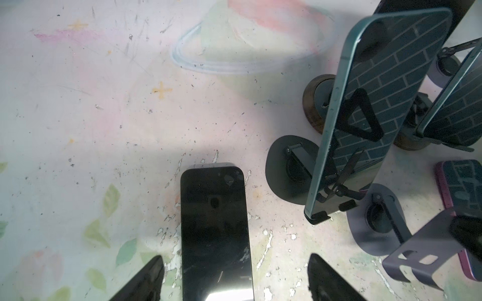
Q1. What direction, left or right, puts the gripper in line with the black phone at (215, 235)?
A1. left

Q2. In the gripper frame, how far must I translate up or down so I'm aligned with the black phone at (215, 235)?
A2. 5.7 cm down.

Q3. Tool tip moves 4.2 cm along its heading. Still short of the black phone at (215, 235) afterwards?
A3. Yes.

